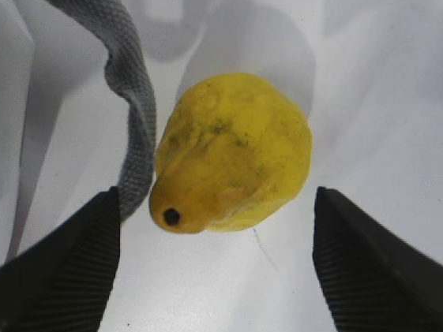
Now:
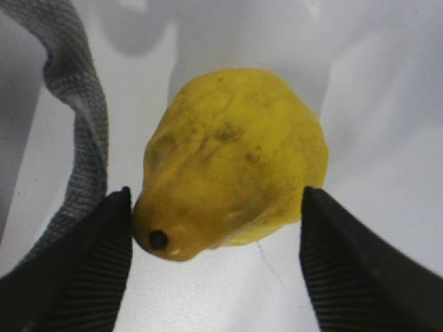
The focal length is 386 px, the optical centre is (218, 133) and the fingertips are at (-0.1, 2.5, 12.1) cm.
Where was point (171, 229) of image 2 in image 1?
[181, 205]
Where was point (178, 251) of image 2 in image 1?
[188, 224]
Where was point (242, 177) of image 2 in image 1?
[235, 159]
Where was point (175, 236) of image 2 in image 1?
[185, 211]
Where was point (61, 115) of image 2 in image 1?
[81, 117]
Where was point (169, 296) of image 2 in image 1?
[174, 283]
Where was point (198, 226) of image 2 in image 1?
[202, 201]
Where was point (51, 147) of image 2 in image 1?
[71, 146]
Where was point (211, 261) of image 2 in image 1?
[212, 248]
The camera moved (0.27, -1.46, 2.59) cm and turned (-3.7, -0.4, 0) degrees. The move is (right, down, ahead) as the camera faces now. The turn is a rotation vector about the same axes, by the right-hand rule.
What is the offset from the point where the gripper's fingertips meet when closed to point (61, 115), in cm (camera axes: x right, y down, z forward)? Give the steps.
Same point in image 1: (81, 117)
Lens distortion: small
Corrected for the turn = (81, 117) rotated by (3.7, 0.4, 0) degrees = (83, 92)
Disparity in y = 92 - 115 = -23 px
Pixels from centre = 92 - 133 = -41 px
Depth = (focal length · move down - pixels from centre · move ahead) / disparity = (386 · (-1.46) - (-41) · 2.59) / (-23) = (-563.56 - (-106.19)) / (-23) = -457.37 / (-23) = 19.9 cm
Right of the camera = (x - centre x) · depth / focal length = (61 - 218) · 19.9 / 386 = -8.1 cm
Down from the camera = (y - centre y) · depth / focal length = (115 - 133) · 19.9 / 386 = -0.9 cm
From the fingertips = (right, down, depth) - fingertips = (-8.1, -0.9, 19.9) - (-0.1, 2.5, 12.1) = (-8.0, -3.4, 7.8) cm
Is that point where the fingertips would close? no
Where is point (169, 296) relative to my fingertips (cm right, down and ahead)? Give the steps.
Same point in image 1: (174, 283)
Lens distortion: small
Corrected for the turn = (174, 283) rotated by (3.7, 0.4, 0) degrees = (178, 255)
Disparity in y = 255 - 296 = -41 px
Pixels from centre = 255 - 133 = 122 px
Depth = (focal length · move down - pixels from centre · move ahead) / disparity = (386 · (-1.46) - 122 · 2.59) / (-41) = (-563.56 - 315.98) / (-41) = -879.54 / (-41) = 21.5 cm
Right of the camera = (x - centre x) · depth / focal length = (169 - 218) · 21.5 / 386 = -2.7 cm
Down from the camera = (y - centre y) · depth / focal length = (296 - 133) · 21.5 / 386 = 9.1 cm
From the fingertips = (right, down, depth) - fingertips = (-2.7, 9.1, 21.5) - (-0.1, 2.5, 12.1) = (-2.6, 6.6, 9.4) cm
Is that point where the fingertips would close? no
